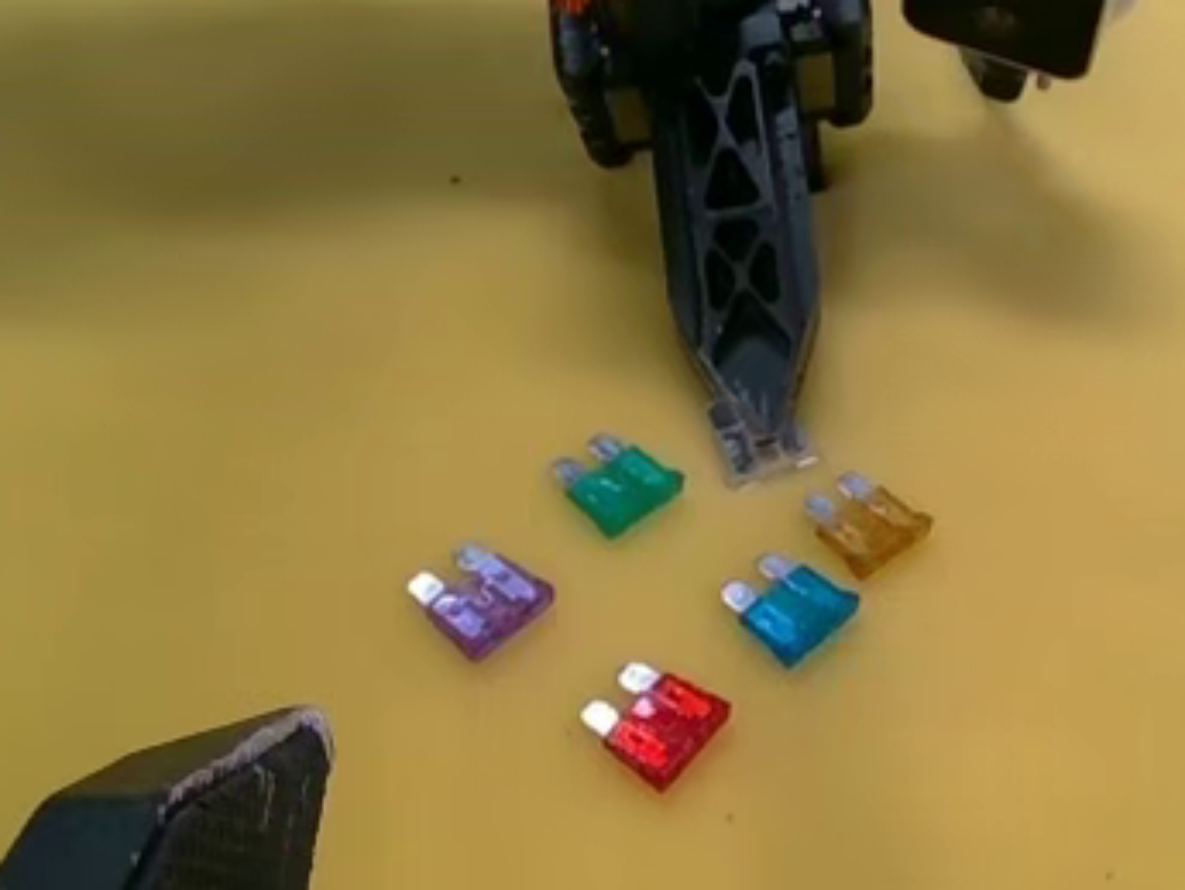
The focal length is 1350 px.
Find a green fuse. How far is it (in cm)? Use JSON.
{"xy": [623, 486], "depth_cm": 24.0}
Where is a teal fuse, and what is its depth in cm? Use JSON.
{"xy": [795, 613], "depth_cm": 22.2}
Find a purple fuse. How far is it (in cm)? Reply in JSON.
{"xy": [486, 603], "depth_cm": 22.2}
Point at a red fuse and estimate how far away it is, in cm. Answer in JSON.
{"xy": [661, 719], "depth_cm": 20.9}
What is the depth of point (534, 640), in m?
0.221
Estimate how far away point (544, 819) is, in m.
0.200
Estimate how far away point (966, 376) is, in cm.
26.2
